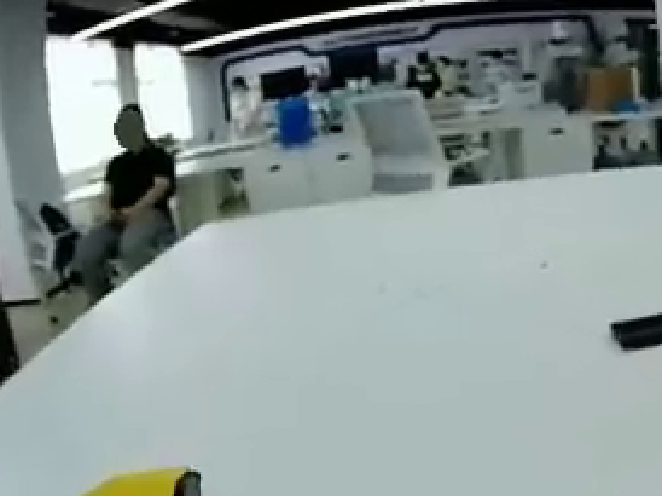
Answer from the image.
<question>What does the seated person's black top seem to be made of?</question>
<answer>Fabric</answer>
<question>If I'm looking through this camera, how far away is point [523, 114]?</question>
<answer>About 2.66m from the camera.</answer>
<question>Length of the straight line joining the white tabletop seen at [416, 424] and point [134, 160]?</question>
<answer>Around 2.62m, point to point.</answer>
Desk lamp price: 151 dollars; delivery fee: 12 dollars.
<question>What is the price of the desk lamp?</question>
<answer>151 dollars</answer>
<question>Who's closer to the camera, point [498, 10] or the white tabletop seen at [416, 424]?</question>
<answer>The white tabletop seen at [416, 424] is nearer the lens.</answer>
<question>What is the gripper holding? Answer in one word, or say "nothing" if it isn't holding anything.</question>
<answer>Nothing</answer>
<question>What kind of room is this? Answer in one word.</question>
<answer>Office</answer>
